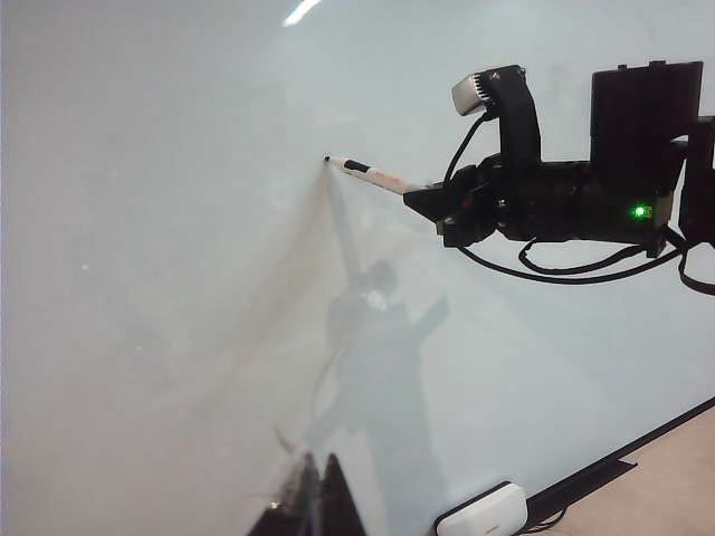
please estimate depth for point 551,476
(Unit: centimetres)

71.9

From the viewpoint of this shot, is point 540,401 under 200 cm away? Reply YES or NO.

YES

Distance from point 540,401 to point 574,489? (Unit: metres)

0.147

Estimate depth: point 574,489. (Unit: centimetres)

71.8

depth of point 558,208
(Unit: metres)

0.359

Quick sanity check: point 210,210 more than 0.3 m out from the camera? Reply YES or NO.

YES

